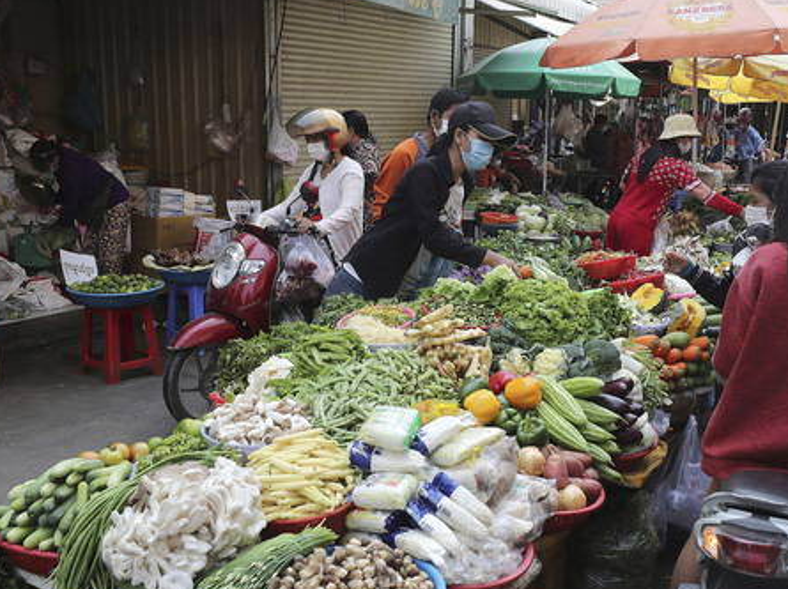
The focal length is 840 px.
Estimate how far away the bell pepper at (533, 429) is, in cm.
357.3
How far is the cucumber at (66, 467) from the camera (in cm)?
281.0
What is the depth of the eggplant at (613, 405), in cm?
387.3
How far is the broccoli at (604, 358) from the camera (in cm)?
414.5
